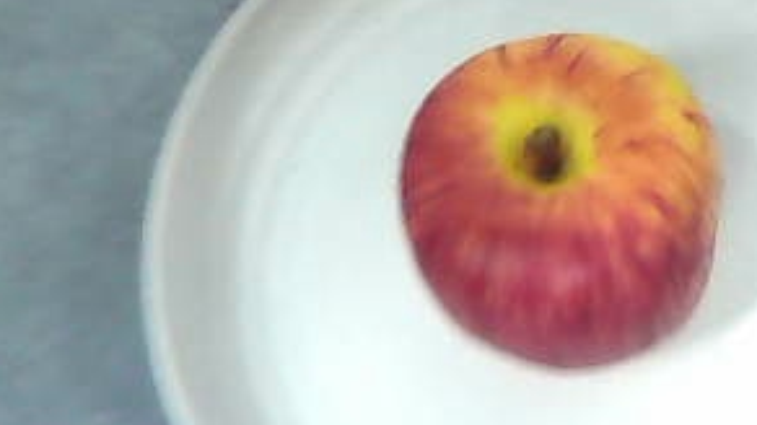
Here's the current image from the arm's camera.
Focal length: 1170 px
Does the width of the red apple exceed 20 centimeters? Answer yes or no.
No.
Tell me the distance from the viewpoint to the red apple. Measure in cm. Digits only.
22.7
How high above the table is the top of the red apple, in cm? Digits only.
7.1
